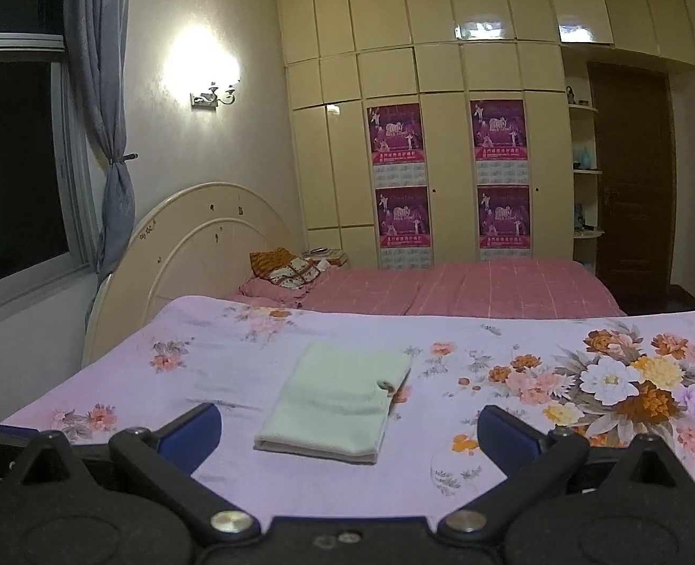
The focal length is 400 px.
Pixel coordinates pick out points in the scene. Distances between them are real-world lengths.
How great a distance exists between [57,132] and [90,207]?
1.175ft

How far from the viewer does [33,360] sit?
1022 millimetres

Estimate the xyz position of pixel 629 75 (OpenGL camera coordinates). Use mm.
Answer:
(2528, 1965, -2560)

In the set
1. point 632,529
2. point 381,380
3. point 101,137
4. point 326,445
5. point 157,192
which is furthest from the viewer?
point 157,192

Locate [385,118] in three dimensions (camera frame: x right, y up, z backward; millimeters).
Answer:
(274, 1227, -2766)

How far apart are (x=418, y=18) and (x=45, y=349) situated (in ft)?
10.052

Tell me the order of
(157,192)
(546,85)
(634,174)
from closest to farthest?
1. (157,192)
2. (546,85)
3. (634,174)

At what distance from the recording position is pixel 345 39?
2.655 meters

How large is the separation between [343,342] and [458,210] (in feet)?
7.369

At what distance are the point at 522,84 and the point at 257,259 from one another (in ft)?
7.350

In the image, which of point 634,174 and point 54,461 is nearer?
point 54,461

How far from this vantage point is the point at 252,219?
2.312m

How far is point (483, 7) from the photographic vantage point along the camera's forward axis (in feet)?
7.654

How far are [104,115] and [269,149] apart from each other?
1.457m

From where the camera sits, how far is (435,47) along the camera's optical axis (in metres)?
2.523

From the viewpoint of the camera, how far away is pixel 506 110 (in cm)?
253.5

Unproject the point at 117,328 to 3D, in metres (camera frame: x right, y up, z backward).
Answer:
(-0.893, -0.161, -1.348)

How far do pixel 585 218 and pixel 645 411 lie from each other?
3.082 metres

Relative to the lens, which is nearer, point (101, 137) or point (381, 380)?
point (381, 380)

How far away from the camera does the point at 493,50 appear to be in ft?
7.957

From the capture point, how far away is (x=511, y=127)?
100.88 inches

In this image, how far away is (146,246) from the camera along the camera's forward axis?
1.512 m

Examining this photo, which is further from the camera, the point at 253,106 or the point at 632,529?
the point at 253,106
